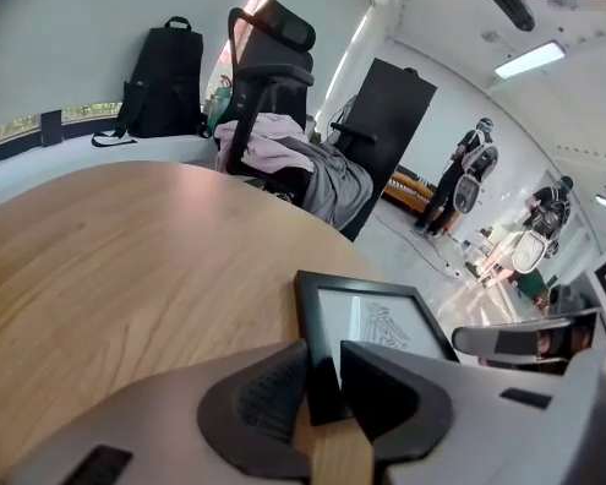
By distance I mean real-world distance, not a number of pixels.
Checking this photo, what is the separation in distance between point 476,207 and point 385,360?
4.295 m

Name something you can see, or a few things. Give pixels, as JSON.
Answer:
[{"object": "black moulding", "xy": [325, 368]}]

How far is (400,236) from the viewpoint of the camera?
1819 millimetres

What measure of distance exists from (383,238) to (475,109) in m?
3.317

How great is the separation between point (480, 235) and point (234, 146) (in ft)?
11.162

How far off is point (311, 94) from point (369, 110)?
4.532 ft

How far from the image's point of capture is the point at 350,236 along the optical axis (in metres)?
1.206

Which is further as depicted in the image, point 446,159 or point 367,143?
point 446,159

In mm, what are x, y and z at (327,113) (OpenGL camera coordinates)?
(296, 1785, -2249)

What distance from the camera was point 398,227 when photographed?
6.684 ft

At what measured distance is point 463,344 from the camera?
112 mm

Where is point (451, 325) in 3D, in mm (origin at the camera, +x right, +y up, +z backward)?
(1000, -567, -956)

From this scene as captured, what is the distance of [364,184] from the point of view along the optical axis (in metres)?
0.674

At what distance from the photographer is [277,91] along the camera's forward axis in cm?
72.7

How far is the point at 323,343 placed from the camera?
11.2 centimetres

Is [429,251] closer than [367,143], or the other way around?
[367,143]

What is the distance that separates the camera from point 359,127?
87.9 centimetres

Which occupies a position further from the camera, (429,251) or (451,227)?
(451,227)
